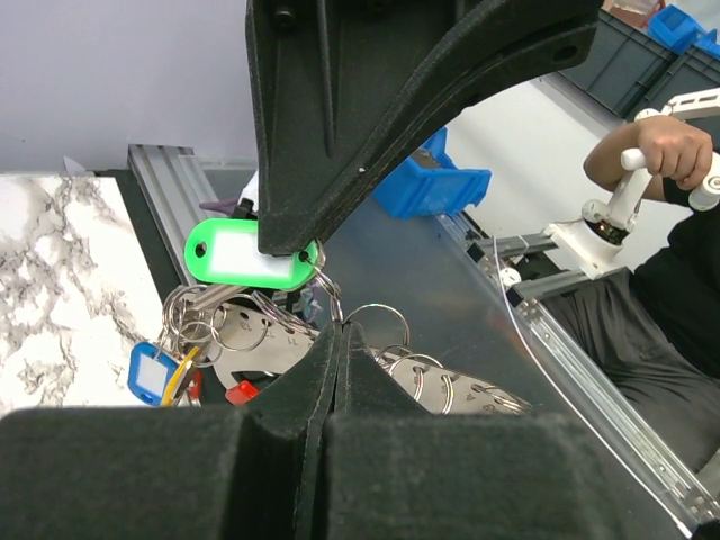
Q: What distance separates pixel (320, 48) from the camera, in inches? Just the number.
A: 5.3
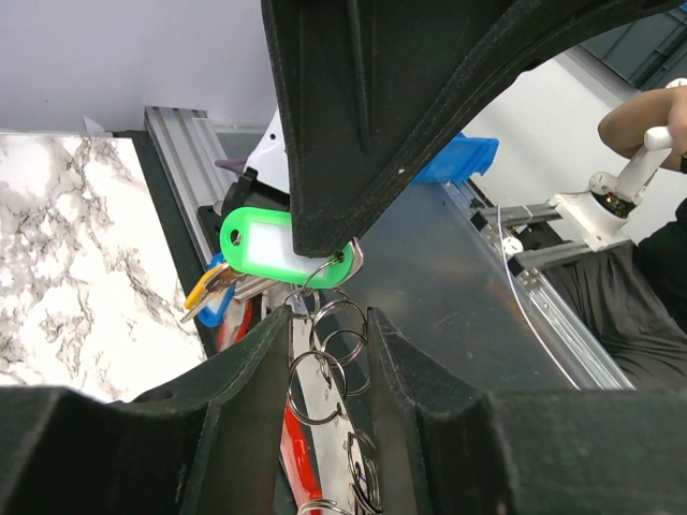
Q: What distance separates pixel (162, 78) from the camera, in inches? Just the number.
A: 23.6
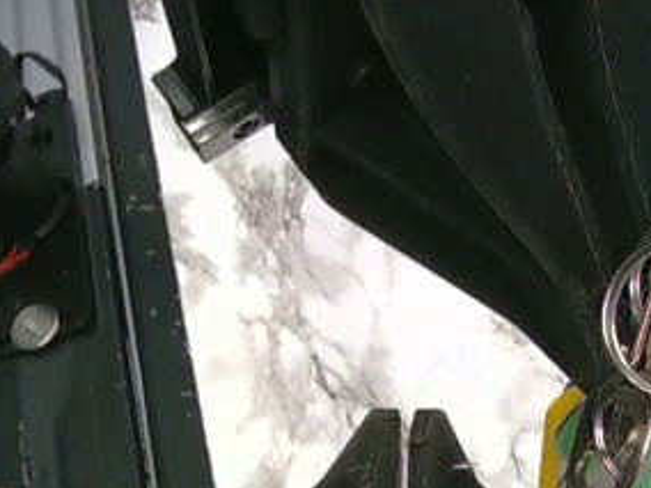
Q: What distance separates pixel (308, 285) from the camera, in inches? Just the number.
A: 19.9
